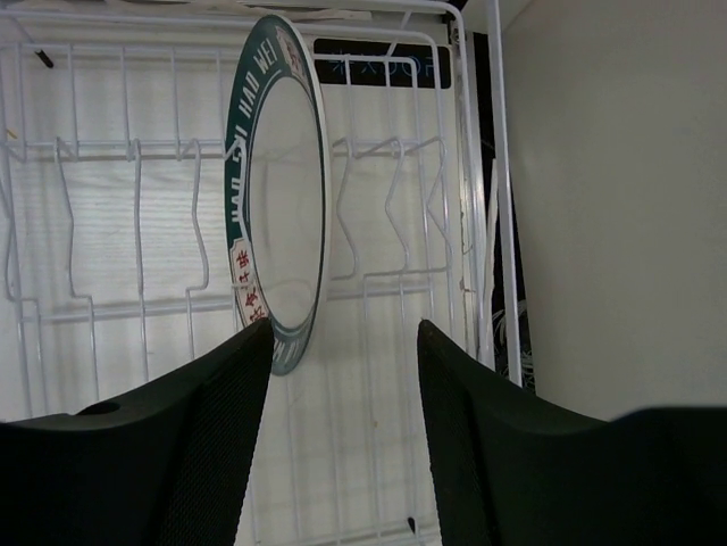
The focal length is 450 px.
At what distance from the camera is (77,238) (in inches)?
11.97

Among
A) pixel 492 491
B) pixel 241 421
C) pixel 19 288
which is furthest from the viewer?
pixel 19 288

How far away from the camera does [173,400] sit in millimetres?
80

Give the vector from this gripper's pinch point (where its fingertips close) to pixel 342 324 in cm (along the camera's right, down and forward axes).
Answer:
(-1.0, 1.8, 19.5)

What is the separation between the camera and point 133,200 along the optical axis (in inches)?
12.23

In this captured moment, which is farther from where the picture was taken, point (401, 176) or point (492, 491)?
point (401, 176)

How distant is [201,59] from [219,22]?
31 millimetres

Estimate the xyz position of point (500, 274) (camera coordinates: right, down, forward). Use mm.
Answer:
(115, -4, 375)

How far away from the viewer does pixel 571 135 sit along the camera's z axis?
31.9cm

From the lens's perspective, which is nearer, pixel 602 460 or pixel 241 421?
pixel 602 460

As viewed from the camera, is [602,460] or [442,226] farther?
[442,226]

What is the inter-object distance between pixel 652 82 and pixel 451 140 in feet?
0.472

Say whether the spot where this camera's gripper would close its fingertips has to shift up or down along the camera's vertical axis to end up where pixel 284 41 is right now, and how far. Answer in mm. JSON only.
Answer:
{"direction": "up", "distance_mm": 119}

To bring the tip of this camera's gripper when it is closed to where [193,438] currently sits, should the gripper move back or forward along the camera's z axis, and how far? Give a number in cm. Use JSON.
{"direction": "back", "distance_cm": 6.9}

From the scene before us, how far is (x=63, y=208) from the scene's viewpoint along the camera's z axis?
302mm

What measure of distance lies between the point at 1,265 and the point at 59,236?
4.1 cm

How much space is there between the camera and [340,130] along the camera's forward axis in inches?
13.40

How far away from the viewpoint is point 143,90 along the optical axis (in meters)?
0.310

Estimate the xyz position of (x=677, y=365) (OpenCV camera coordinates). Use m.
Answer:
(0.184, 0.050, 0.258)

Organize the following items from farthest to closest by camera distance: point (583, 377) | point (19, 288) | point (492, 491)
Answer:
point (583, 377), point (19, 288), point (492, 491)

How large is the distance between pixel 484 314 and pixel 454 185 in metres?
0.109

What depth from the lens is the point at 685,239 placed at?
243 millimetres

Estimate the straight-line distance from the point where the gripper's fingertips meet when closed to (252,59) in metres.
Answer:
0.175

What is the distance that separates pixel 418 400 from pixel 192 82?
29.5 centimetres

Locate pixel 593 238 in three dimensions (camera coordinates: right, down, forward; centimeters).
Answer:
(16.1, -2.9, 31.1)

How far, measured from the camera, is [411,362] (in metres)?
0.357

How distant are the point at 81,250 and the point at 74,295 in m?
0.031
